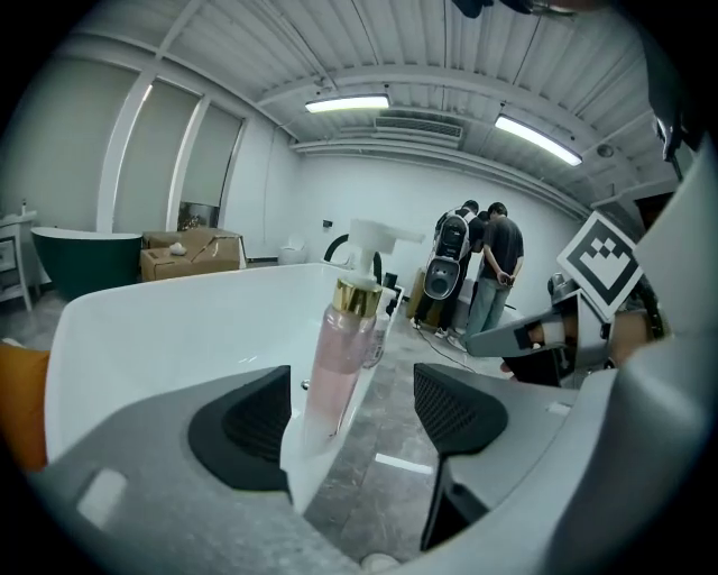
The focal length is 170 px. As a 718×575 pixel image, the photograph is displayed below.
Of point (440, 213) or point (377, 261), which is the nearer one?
point (377, 261)

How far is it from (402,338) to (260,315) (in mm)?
1349

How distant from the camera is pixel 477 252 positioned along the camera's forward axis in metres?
1.655

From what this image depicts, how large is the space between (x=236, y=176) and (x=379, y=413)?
351.1cm

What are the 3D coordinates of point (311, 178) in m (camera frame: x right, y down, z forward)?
(-1.005, -2.302, 3.242)

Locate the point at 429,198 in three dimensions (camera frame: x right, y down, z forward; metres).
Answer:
(1.236, -1.511, 2.650)

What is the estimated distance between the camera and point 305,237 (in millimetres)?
3508

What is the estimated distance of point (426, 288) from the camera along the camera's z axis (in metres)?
1.720

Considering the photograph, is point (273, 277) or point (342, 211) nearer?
point (273, 277)

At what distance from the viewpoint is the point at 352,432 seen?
654mm

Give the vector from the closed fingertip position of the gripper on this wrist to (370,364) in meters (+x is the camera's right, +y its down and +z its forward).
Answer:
(0.018, 0.109, 0.218)

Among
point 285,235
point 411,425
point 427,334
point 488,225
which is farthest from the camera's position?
point 285,235

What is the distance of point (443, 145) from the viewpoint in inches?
77.11

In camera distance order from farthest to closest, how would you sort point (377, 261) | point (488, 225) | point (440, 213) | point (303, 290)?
point (440, 213)
point (488, 225)
point (303, 290)
point (377, 261)

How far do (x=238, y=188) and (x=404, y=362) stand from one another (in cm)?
340.8

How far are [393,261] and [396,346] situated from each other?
1.863 m

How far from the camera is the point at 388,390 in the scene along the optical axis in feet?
3.171

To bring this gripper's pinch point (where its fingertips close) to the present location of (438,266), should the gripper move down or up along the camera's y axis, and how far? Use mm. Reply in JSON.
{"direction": "up", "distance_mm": 248}

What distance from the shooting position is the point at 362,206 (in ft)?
9.955

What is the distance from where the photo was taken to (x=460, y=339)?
173.7 centimetres

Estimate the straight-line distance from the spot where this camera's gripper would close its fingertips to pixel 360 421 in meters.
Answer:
0.885

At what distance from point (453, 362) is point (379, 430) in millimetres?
1087

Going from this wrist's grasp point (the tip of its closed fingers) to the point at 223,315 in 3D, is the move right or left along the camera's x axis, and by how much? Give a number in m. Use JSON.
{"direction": "left", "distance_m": 0.585}

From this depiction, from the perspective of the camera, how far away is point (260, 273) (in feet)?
2.714

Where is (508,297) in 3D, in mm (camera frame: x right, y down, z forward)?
(2625, 213, 2390)

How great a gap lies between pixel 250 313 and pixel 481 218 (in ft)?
8.176
